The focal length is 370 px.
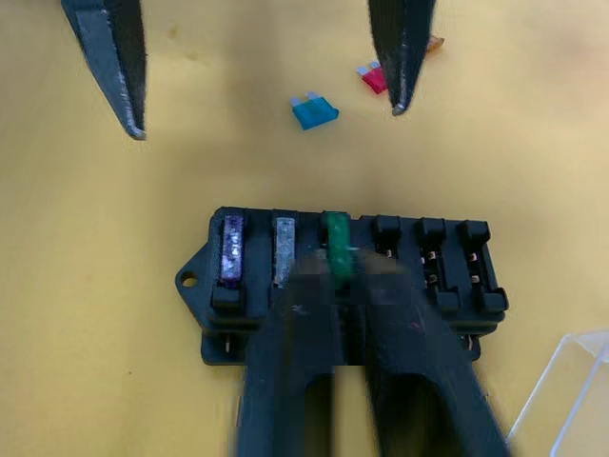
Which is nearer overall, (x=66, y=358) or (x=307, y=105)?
(x=66, y=358)

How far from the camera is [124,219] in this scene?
0.138 meters

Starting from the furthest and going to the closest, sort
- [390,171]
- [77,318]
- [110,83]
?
[390,171], [77,318], [110,83]

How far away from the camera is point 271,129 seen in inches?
6.61

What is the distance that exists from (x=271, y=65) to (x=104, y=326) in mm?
136

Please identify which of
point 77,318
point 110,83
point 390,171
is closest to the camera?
point 110,83

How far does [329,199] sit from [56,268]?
4.06 inches

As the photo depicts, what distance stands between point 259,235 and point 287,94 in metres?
0.084

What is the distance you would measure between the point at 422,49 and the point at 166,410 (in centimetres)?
13.0

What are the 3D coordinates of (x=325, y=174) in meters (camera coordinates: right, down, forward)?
(0.009, -0.023, 0.163)

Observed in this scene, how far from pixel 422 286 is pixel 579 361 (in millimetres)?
77

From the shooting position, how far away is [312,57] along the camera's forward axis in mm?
190

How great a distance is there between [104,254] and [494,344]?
149 mm

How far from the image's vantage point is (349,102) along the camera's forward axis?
181 millimetres

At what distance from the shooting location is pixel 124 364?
0.395 ft

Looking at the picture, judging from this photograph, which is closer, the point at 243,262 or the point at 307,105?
the point at 243,262

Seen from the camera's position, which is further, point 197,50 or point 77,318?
point 197,50

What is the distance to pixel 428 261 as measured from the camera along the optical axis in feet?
0.433

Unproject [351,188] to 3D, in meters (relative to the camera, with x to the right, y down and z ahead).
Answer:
(0.020, -0.017, 0.162)

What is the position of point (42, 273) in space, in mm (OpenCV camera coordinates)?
(-87, 16, 125)

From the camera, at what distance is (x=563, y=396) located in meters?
0.137

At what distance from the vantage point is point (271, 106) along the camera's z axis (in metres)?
0.173

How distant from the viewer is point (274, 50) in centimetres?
18.8
